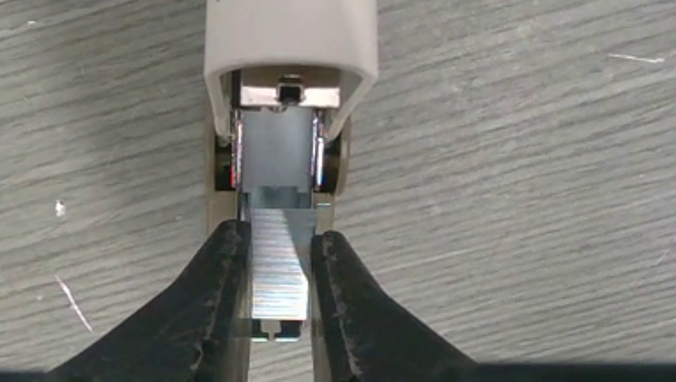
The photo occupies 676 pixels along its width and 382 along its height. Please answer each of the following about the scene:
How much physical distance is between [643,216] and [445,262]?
0.157ft

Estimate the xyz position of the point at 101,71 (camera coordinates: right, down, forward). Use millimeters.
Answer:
(-49, -25, 156)

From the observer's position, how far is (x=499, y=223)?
181mm

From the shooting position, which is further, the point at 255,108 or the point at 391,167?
the point at 391,167

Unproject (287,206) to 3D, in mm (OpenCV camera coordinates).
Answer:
(-10, 3, 144)

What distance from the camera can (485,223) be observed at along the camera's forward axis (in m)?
0.181

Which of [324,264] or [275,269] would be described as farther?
[275,269]

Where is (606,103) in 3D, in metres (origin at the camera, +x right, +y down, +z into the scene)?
(0.059, -0.020, 0.172)

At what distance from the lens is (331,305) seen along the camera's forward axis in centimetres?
10.3

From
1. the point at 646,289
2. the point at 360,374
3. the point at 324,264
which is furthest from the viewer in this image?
the point at 646,289

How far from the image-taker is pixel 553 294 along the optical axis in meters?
0.191

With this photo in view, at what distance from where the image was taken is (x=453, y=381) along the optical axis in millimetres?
38

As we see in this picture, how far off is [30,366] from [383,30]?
0.380ft

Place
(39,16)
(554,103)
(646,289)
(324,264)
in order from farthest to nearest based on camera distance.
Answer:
(646,289), (554,103), (39,16), (324,264)

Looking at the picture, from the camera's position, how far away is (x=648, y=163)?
179 mm

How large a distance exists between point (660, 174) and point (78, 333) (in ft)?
0.464

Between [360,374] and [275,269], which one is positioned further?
[275,269]

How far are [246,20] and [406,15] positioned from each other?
79mm

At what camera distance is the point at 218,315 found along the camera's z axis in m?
0.098

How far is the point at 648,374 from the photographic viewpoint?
0.117ft

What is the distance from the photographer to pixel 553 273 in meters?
0.188

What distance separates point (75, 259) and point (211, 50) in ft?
0.329

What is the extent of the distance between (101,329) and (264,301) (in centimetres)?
5.2
